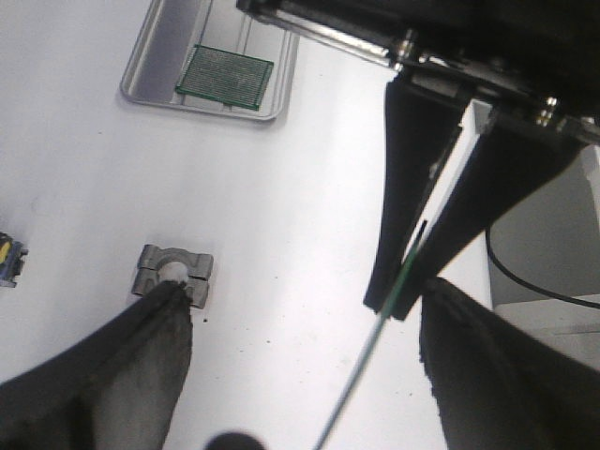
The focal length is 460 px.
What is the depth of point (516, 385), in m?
0.071
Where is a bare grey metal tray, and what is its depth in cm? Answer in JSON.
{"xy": [175, 23], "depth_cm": 46.6}
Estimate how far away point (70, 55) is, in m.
0.441
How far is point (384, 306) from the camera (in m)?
0.145
